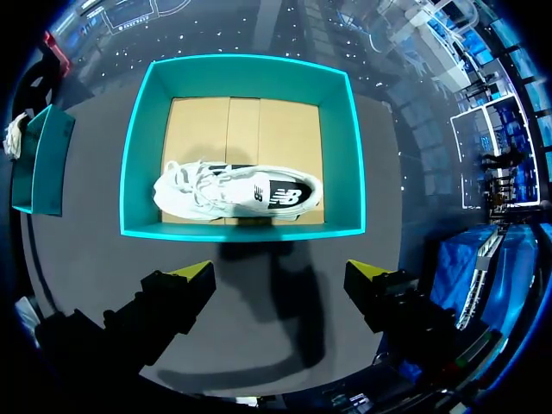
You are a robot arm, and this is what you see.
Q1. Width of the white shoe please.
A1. The white shoe: about 7.9 centimetres.

